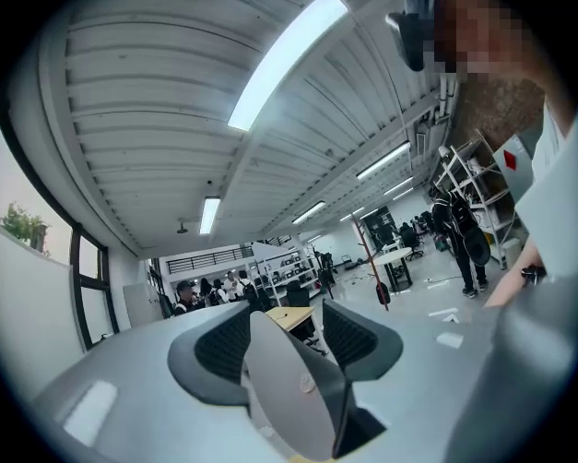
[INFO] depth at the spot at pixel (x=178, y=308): 1.4 meters
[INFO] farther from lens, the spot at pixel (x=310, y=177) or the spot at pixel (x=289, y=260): the spot at pixel (x=289, y=260)
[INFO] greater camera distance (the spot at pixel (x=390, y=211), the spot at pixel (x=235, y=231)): the spot at pixel (x=390, y=211)
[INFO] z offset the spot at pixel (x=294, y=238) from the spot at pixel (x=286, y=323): 3.2 meters
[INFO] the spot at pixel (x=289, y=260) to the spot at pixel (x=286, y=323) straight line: 3.0 meters
